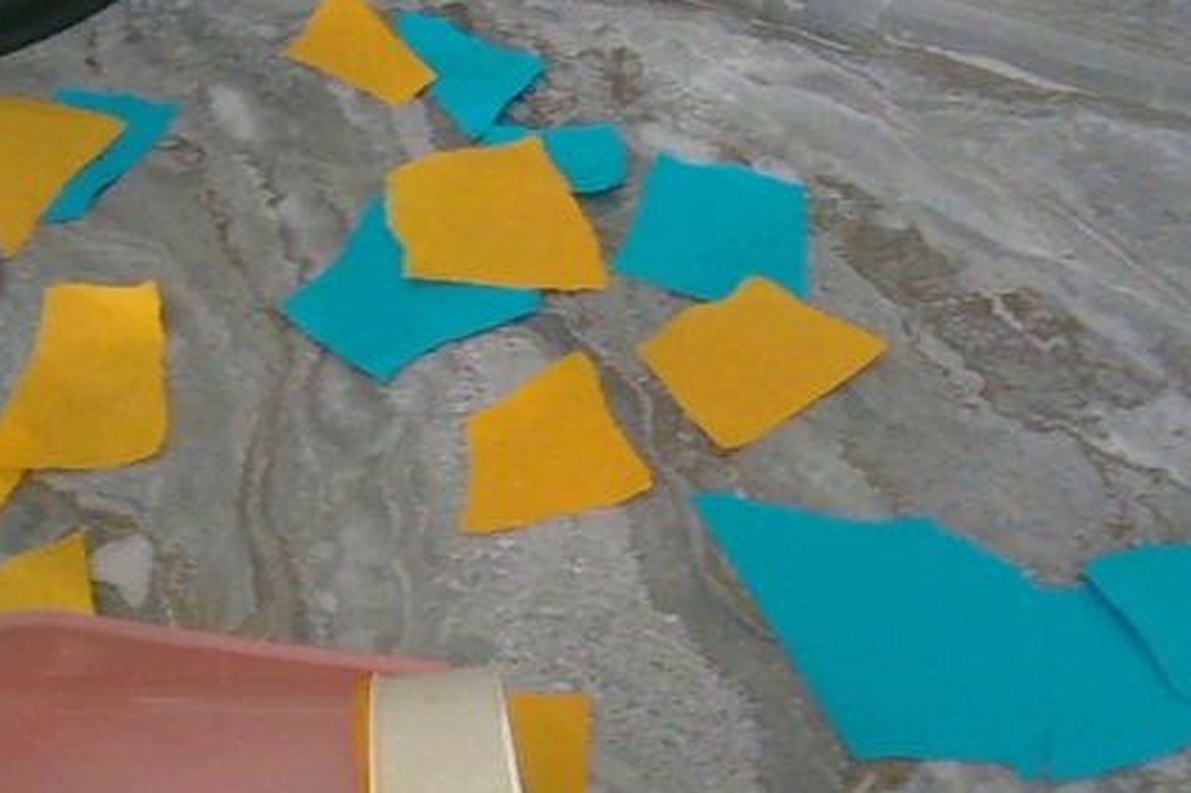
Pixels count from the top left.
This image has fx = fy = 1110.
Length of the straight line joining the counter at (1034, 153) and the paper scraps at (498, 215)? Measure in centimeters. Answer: 17.4 cm or so.
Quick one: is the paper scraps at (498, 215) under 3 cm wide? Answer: No.
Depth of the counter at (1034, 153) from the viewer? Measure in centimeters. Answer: About 35.2 cm from the camera.
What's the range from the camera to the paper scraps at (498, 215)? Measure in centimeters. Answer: About 34.9 cm.
